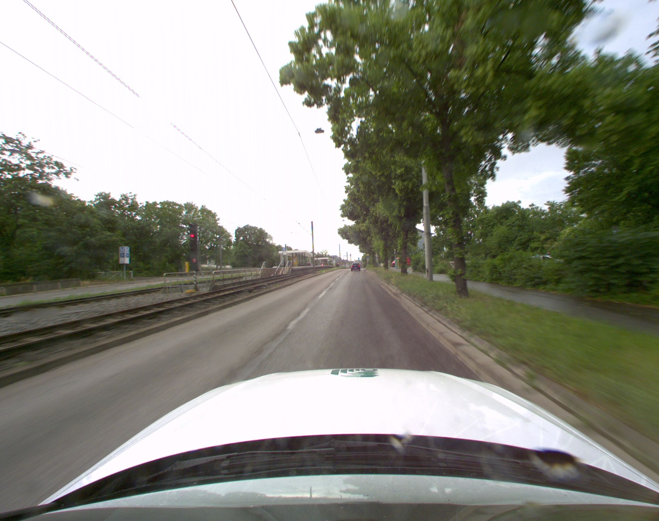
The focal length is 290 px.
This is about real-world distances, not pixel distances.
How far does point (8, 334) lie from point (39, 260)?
3643cm

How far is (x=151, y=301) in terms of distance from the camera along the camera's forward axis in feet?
43.8

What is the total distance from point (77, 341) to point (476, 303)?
8.32 metres

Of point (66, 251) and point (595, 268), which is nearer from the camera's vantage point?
point (595, 268)

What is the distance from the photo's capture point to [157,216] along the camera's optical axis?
53.3 metres

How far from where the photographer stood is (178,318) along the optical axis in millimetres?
8449

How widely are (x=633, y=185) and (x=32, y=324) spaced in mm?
26376

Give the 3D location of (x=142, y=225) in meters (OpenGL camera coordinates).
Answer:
(-30.35, 5.65, -49.37)

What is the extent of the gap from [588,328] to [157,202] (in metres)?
68.1

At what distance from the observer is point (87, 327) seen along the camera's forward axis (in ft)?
26.2

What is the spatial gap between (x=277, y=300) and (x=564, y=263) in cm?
1073

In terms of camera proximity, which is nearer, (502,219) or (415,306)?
(415,306)

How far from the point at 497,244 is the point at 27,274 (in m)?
56.0

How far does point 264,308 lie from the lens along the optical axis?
10223 mm

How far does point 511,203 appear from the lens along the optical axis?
41.1m

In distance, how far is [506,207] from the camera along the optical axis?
4295 cm

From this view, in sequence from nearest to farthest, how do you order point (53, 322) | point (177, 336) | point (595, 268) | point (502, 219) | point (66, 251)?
point (177, 336) < point (595, 268) < point (53, 322) < point (66, 251) < point (502, 219)

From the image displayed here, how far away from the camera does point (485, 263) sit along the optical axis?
16528 millimetres

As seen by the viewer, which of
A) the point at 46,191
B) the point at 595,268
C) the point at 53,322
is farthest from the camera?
the point at 46,191

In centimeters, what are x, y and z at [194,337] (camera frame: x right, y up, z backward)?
(-290, -167, -647)

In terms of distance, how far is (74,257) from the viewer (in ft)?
102

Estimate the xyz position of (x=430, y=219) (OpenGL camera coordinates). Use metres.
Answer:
(6.18, 2.46, -16.83)
